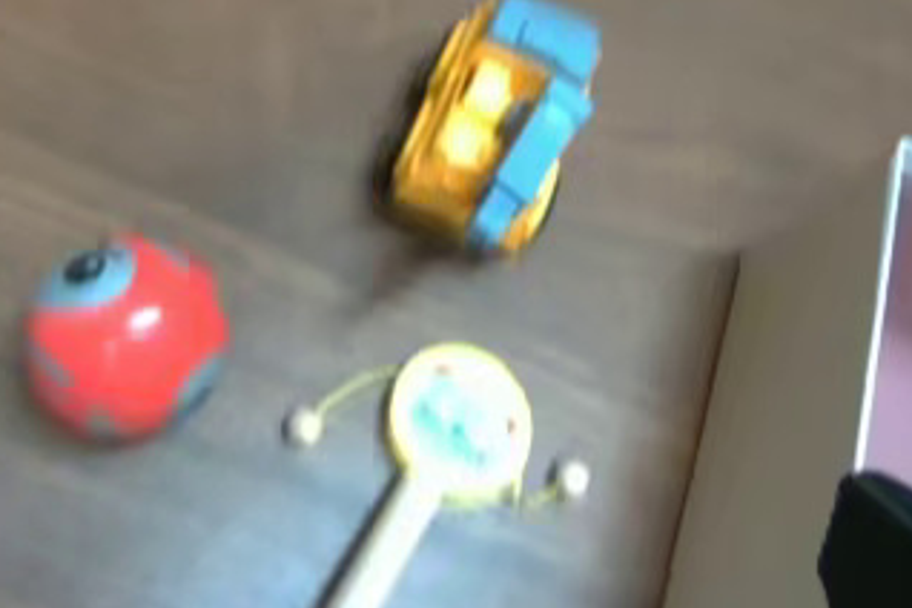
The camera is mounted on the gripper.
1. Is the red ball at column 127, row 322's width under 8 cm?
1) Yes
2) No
1) Yes
